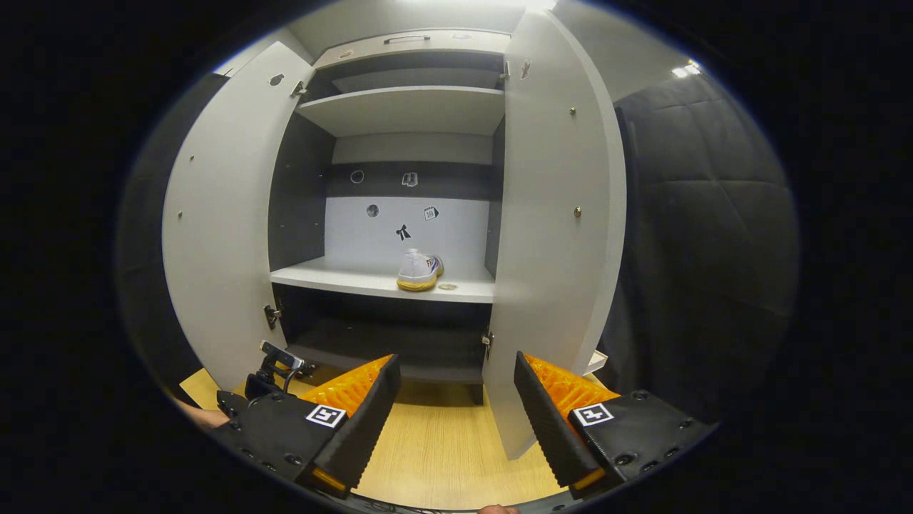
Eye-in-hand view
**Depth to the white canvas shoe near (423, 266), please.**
38.2 cm

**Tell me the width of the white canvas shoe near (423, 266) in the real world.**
6.5 cm

